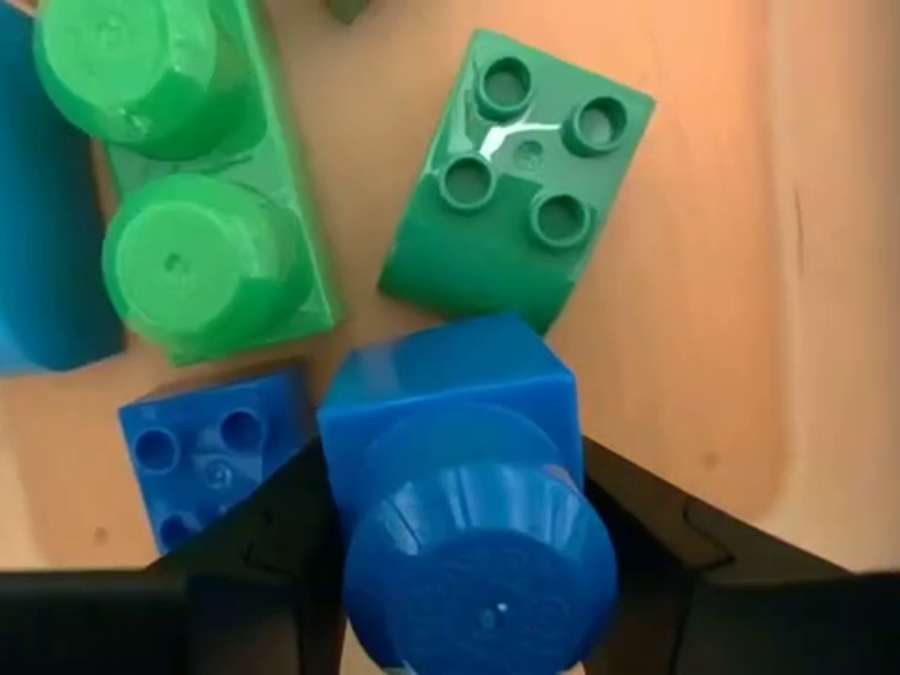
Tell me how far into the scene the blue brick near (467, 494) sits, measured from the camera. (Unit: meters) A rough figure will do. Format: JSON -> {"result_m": 0.06}
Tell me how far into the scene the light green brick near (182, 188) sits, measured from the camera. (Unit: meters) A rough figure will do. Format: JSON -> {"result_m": 0.08}
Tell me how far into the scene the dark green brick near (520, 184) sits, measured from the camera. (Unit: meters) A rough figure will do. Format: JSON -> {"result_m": 0.10}
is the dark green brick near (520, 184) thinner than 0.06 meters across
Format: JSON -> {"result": true}
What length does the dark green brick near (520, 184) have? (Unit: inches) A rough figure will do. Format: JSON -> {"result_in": 2}
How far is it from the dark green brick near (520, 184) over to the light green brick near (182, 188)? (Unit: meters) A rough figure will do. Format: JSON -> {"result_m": 0.05}
